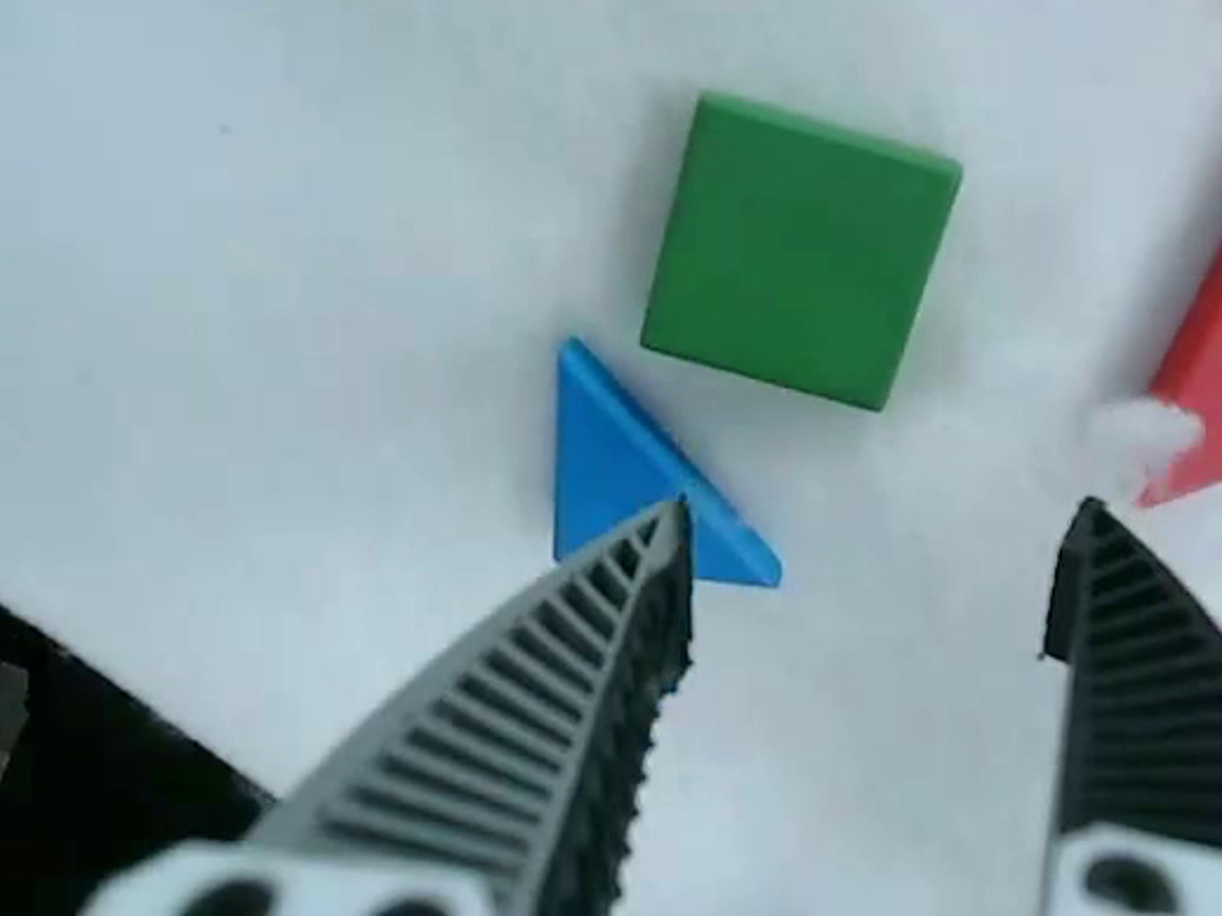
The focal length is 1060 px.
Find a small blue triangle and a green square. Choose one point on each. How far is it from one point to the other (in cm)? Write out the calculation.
Small blue triangle: pixel (620, 462), depth ≈ 15.3 cm
Green square: pixel (804, 234), depth ≈ 14.0 cm
Difference across the image ≈ 4.1 cm
Depth difference = 15.3 − 14.0 = 1.3 cm
Distance = √(difference across the image² + depth difference²) = √(4.1² + 1.3²) = 4.3 cm
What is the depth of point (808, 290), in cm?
14.3
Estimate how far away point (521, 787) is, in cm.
8.5
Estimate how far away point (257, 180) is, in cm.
15.2
